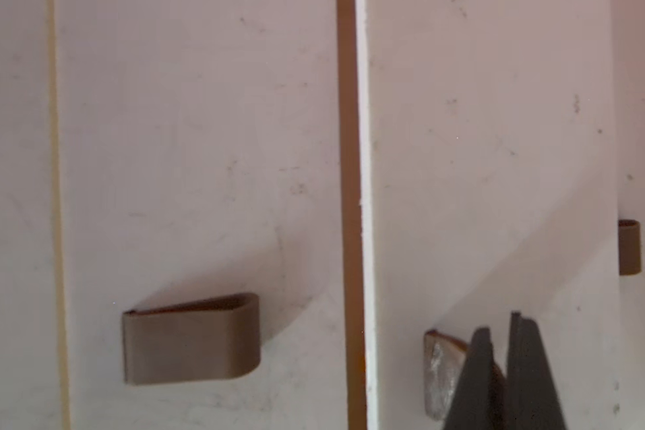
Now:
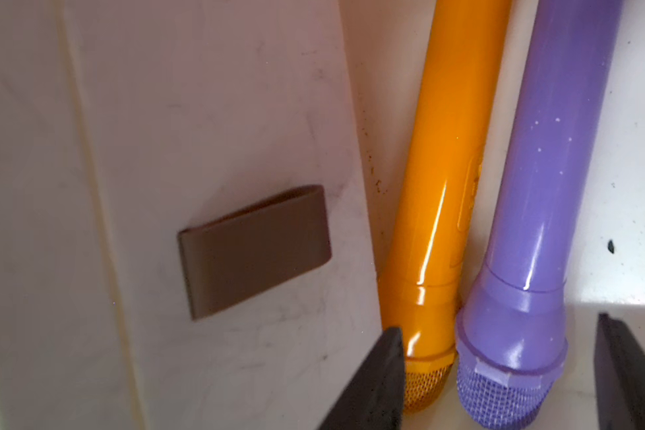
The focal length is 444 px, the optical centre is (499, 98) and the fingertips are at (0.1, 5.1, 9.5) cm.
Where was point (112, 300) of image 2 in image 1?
[57, 351]
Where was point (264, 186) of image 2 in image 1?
[215, 287]
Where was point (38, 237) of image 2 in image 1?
[11, 298]
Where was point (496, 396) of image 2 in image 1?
out of view
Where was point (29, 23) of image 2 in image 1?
[33, 157]
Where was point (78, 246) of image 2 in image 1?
[38, 309]
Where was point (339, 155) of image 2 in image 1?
[312, 268]
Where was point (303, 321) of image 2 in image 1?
[241, 414]
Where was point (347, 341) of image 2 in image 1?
out of view
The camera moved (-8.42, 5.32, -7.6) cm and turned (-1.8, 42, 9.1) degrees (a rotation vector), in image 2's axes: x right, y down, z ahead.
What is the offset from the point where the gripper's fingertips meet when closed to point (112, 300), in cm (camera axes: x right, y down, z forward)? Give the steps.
In image 1: (57, 351)
Lens distortion: small
With the camera's turn undone = (57, 351) rotated by (1.8, -42, -9.1) degrees = (-3998, 2632)
Shift in x = -3998 − 112 = -4110 px
Pixels from centre = -3998 − 499 = -4497 px
Depth = (focal length × move right − pixels from centre × move ahead) / shift = (444 × (-8.42) − (-4497) × (-7.6)) / (-4110) = (-3738.48 − 34177.2) / (-4110) = -37915.68 / (-4110) = 9.2 cm
Right of the camera ≈ -8.1 cm
Down from the camera ≈ 3.9 cm
From the fingertips = (right, down, depth) − fingertips = (-8.1, 3.9, 9.2) − (0.1, 5.1, 9.5) = (-8.2, -1.2, -0.3) cm
Between the fingers? no
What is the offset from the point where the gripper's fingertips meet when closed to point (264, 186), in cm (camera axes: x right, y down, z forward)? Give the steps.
In image 1: (215, 287)
Lens distortion: small
With the camera's turn undone = (215, 287) rotated by (1.8, -42, -9.1) degrees = (-853, 783)
Shift in x = -853 − 264 = -1117 px
Pixels from centre = -853 − 499 = -1352 px
Depth = (focal length × move right − pixels from centre × move ahead) / shift = (444 × (-8.42) − (-1352) × (-7.6)) / (-1117) = (-3738.48 − 10275.2) / (-1117) = -14013.68 / (-1117) = 12.5 cm
Right of the camera ≈ -6.6 cm
Down from the camera ≈ 2.3 cm
From the fingertips = (right, down, depth) − fingertips = (-6.6, 2.3, 12.5) − (0.1, 5.1, 9.5) = (-6.7, -2.8, 3.0) cm
Between the fingers? no
